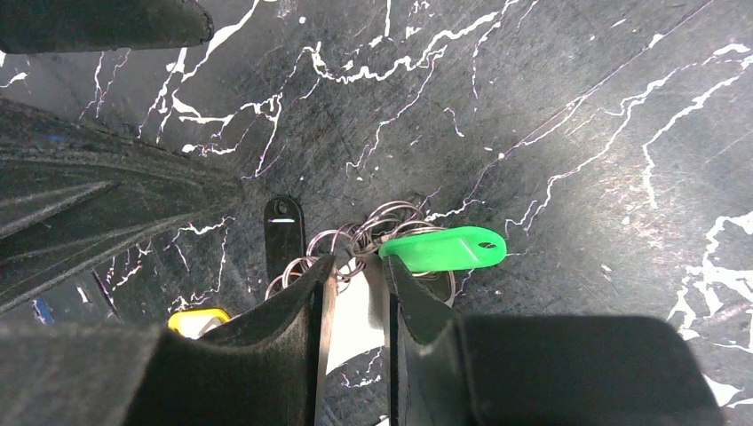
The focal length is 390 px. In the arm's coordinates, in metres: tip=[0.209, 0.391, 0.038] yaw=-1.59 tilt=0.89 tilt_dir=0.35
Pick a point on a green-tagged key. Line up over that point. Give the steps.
Green-tagged key: pixel (466, 248)
Spot straight below the gripper: (377, 254)
Gap right in the picture ≈ 0.041 m
Gap up in the picture ≈ 0.008 m
Picture right, in the arm's axes = (cos(yaw), sin(yaw)) = (cos(-1.59), sin(-1.59)) = (-0.019, -1.000)
Picture up, in the arm's axes = (-sin(yaw), cos(yaw)) = (1.000, -0.019)
Move = gap right · picture right + gap up · picture up = 0.041 · (-0.019, -1.000) + 0.008 · (1.000, -0.019) = (0.007, -0.041) m
Goal = tip + move = (0.209, 0.391) + (0.007, -0.041) = (0.216, 0.350) m
Distance to move = √(0.007² + (-0.041)²) = 0.042 m
Lined up to begin with (within 0.02 m)? 0.042 ≥ 0.02, so no
